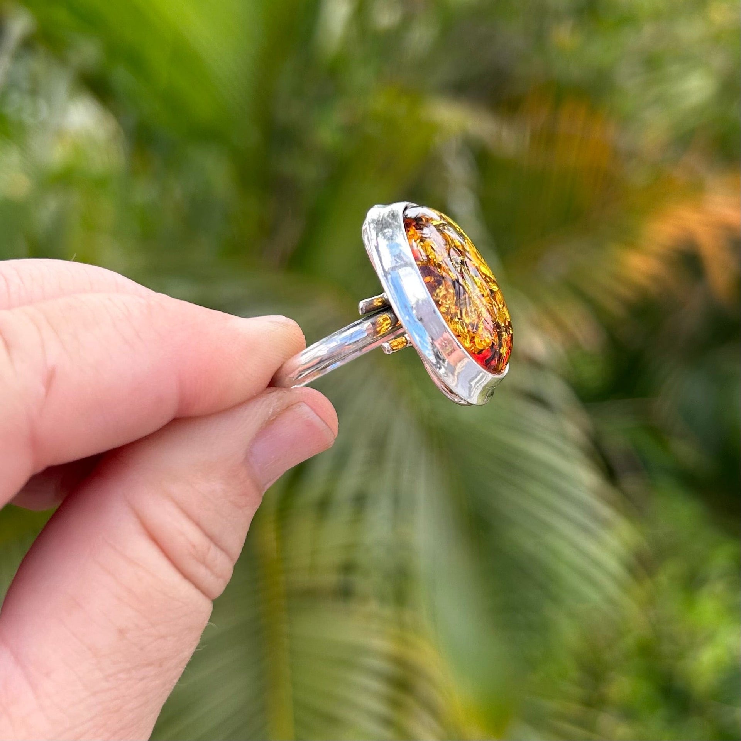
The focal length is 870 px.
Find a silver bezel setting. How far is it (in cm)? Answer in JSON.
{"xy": [423, 310], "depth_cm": 9.5}
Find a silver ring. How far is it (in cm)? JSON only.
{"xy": [421, 307], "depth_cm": 9.5}
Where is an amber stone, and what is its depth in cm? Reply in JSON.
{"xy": [462, 286], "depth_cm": 10.0}
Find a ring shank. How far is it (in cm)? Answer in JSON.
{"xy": [339, 348], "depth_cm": 10.1}
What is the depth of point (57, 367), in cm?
8.7
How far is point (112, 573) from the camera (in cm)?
8.9
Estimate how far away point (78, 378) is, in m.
0.088
